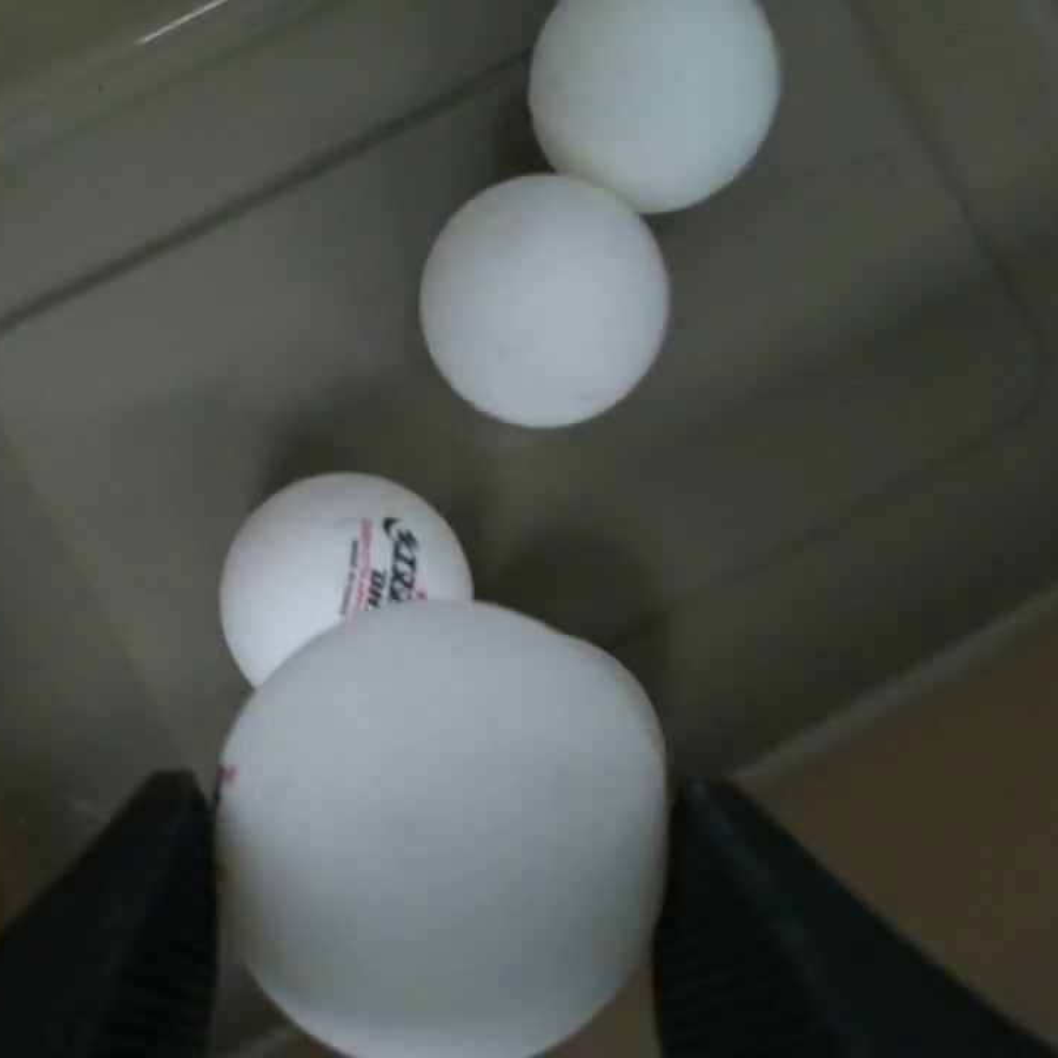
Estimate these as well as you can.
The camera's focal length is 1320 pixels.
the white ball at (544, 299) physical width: 3.9 cm
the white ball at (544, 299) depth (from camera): 20.5 cm
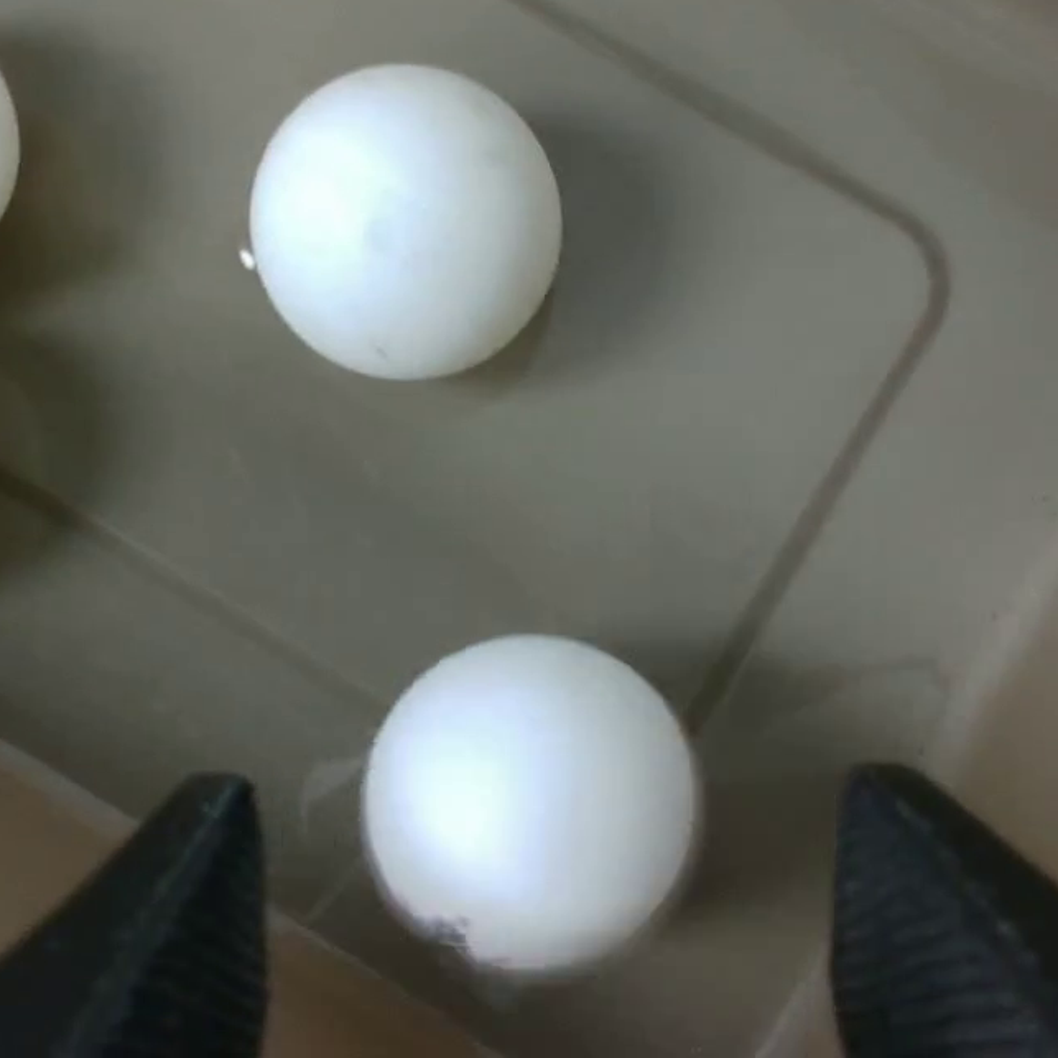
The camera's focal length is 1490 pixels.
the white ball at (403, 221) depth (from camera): 18.3 cm
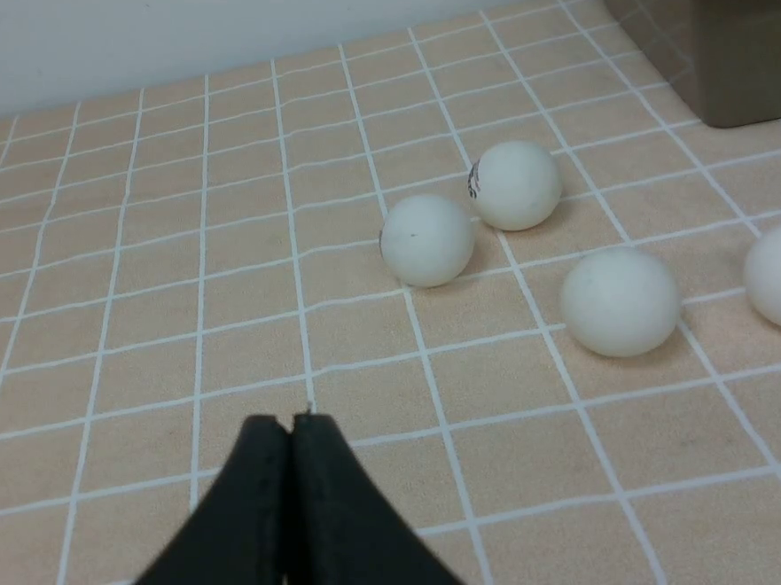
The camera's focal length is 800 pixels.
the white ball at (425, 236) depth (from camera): 32.6 cm
